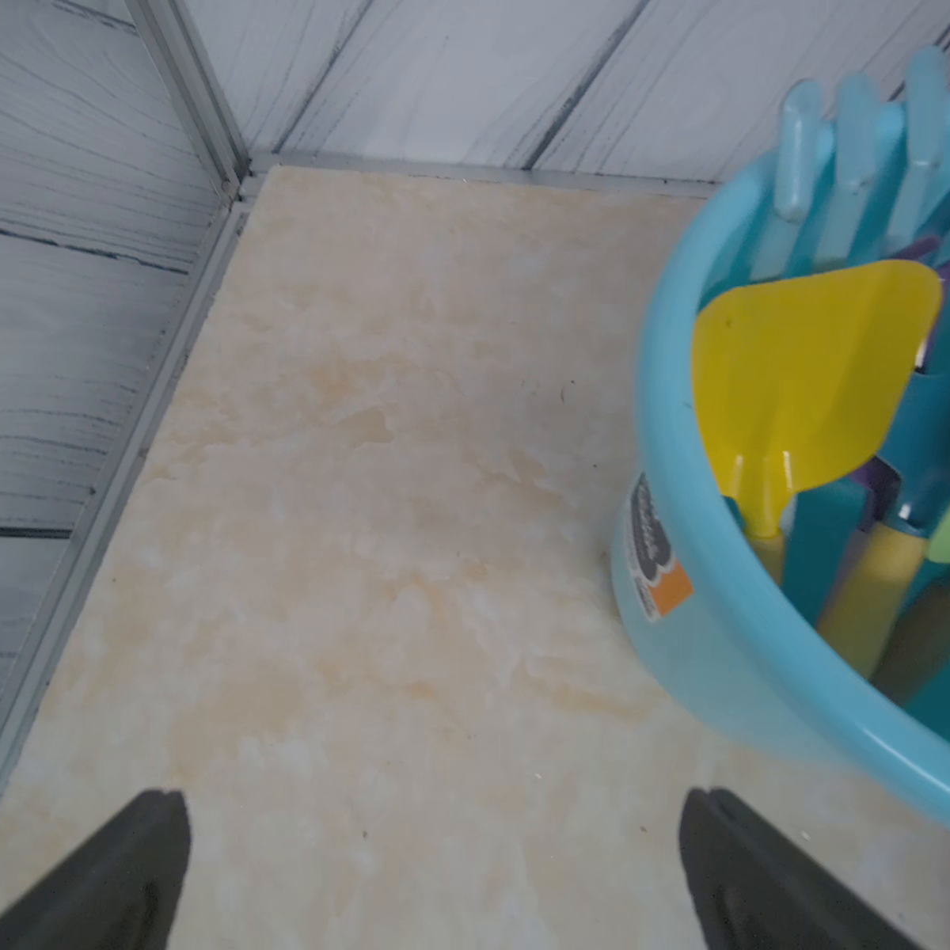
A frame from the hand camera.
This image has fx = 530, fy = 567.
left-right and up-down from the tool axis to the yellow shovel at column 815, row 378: 0.13 m to the right / 0.04 m up
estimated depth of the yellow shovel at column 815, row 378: 0.18 m
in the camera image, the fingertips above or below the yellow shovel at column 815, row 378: below
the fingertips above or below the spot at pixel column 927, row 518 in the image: below
